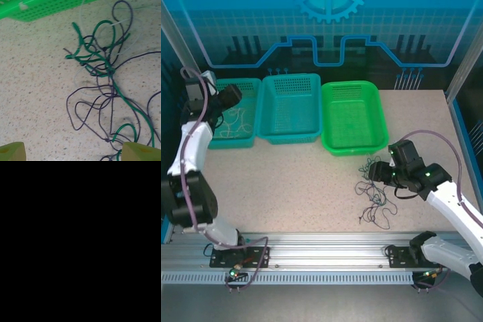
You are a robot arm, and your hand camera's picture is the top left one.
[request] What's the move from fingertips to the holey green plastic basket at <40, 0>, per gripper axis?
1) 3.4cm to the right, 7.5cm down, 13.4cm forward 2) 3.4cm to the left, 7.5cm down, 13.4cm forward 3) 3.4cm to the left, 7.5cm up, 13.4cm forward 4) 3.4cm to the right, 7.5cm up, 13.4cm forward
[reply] 3)
